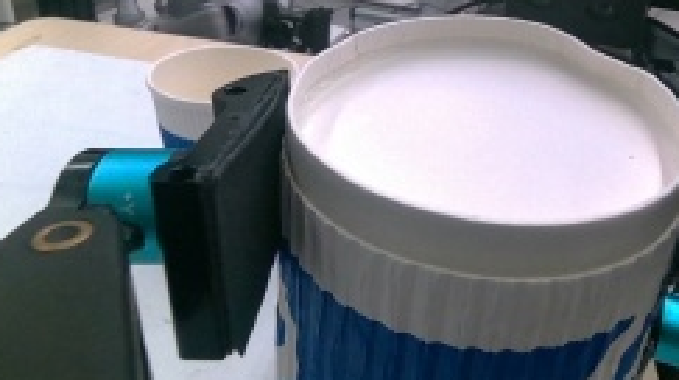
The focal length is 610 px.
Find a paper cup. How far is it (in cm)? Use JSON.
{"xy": [493, 149], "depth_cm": 8.6}
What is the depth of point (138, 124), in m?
0.444
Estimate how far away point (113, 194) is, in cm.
8.0
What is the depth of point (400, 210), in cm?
6.8
